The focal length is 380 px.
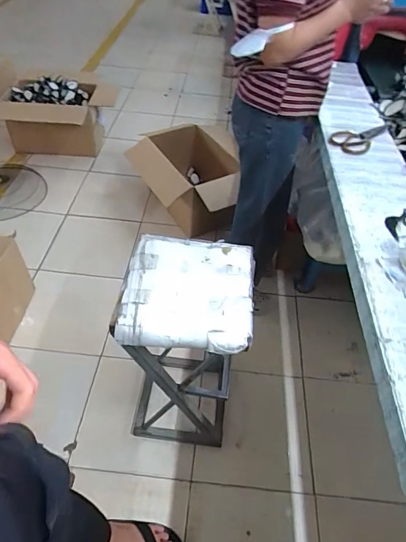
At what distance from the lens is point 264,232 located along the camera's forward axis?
1.427 m

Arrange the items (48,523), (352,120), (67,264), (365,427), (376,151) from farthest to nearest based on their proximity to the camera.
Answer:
1. (67,264)
2. (365,427)
3. (352,120)
4. (376,151)
5. (48,523)

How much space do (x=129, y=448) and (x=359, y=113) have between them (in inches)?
51.90

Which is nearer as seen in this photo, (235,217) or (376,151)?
(376,151)

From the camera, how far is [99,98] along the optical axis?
7.799ft

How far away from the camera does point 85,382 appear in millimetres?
1454

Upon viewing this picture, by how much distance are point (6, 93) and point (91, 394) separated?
6.660 ft

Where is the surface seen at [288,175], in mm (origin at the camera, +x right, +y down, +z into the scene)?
(266, -299, 1186)

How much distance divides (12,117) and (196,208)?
1.323 m

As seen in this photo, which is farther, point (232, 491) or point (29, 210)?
point (29, 210)

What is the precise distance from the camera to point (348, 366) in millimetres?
1548

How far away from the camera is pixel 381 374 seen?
0.597 metres

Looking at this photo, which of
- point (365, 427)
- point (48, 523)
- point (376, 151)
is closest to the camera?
point (48, 523)

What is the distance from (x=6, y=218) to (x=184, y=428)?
1.551m

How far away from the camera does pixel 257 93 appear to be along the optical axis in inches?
42.10

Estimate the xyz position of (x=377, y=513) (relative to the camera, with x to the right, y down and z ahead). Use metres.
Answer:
(0.556, 0.769, 1.210)

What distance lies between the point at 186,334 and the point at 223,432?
72.4cm

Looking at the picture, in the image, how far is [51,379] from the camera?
1.447m

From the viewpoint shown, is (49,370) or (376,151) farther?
(49,370)

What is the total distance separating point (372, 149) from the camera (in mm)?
1042

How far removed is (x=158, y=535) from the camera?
1.105 m

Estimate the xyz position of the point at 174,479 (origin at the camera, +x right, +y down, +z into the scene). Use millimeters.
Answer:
(-93, 673, 1230)
